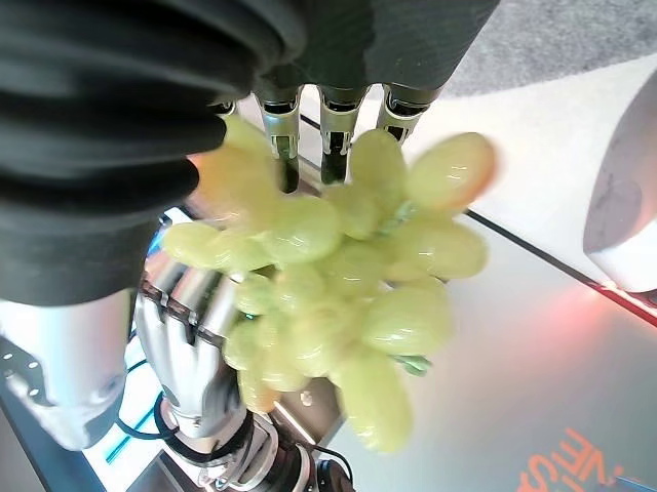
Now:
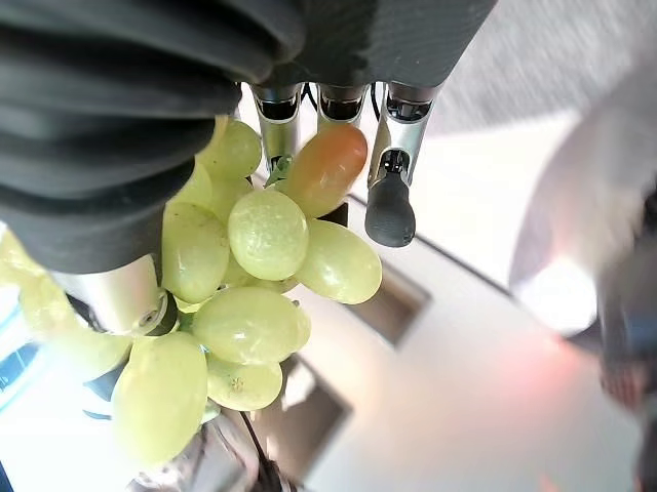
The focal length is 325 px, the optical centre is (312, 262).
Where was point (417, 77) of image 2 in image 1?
on the gripper
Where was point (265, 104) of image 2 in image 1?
on the gripper
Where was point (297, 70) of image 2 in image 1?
on the gripper
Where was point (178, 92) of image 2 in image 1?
on the gripper
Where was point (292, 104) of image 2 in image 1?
on the gripper
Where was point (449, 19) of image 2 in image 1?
on the gripper
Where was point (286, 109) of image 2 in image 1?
on the gripper
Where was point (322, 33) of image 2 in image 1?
on the gripper
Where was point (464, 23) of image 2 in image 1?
on the gripper
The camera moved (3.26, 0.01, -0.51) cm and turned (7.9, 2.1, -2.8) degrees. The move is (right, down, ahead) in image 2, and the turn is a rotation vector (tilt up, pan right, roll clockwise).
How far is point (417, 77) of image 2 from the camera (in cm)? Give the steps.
In image 1: it moves with the camera, so can't triangulate
Depth ≈ 9.3 cm
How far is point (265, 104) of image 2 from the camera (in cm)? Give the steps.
In image 1: it moves with the camera, so can't triangulate
Depth ≈ 12.2 cm
